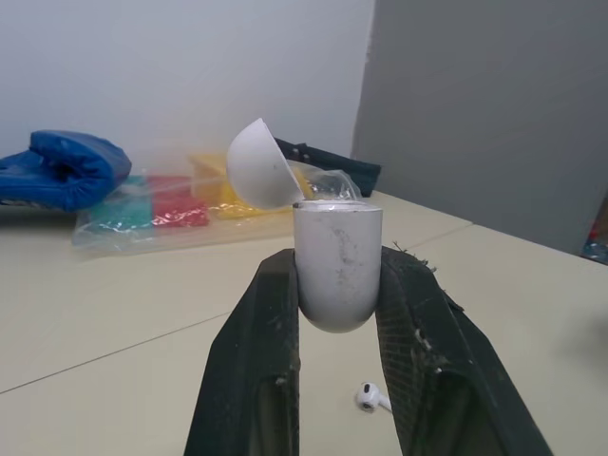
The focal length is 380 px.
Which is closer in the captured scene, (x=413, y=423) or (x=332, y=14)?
(x=413, y=423)

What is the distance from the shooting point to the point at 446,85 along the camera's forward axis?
2.715ft

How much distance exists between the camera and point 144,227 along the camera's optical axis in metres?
0.443

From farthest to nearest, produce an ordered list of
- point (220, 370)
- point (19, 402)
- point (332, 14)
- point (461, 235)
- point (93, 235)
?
point (332, 14), point (461, 235), point (93, 235), point (19, 402), point (220, 370)

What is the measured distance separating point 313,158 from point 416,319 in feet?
2.261

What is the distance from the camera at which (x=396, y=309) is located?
0.075 m

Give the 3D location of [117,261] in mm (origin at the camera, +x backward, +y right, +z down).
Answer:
(-406, -208, 32)

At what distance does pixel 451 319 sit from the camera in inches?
2.63

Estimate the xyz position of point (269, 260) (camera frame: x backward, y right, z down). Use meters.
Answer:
(-0.088, -0.009, 0.007)

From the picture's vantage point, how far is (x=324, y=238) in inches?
3.14

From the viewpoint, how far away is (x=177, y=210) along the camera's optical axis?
48.0 cm

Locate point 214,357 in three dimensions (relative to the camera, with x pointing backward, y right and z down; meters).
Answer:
(-0.064, -0.016, 0.022)

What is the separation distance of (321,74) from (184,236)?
57.5cm

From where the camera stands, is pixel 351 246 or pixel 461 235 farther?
pixel 461 235

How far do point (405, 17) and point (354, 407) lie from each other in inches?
34.90

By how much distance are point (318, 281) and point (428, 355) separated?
2.9 centimetres

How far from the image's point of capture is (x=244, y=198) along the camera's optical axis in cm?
9.6

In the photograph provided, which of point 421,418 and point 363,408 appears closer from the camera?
point 421,418

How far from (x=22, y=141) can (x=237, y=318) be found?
1.959 ft

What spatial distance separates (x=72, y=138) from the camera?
44.6cm

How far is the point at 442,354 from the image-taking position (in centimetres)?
6.0

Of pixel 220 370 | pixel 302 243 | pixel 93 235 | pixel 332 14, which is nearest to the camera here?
pixel 220 370
